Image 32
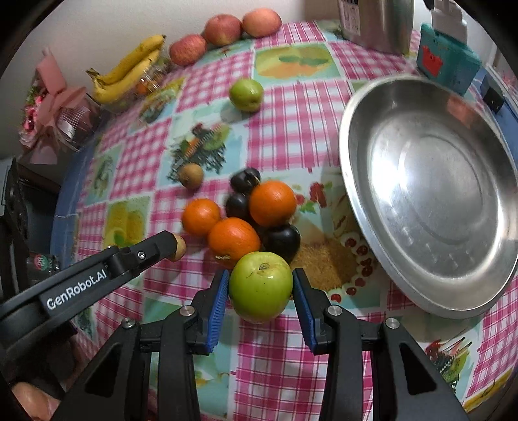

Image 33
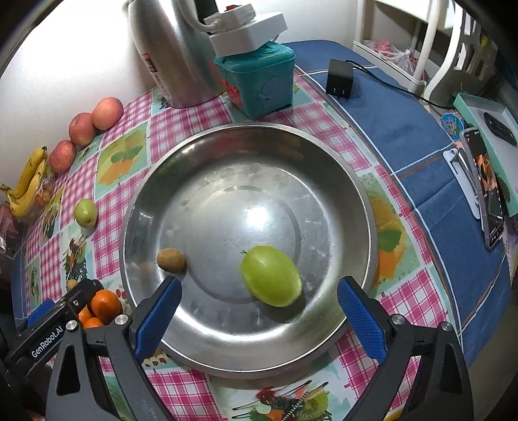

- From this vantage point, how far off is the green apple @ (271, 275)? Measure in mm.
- 137 mm or so.
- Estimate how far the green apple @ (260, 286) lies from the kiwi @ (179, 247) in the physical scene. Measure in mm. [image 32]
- roughly 88 mm
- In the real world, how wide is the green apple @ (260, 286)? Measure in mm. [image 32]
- 36 mm
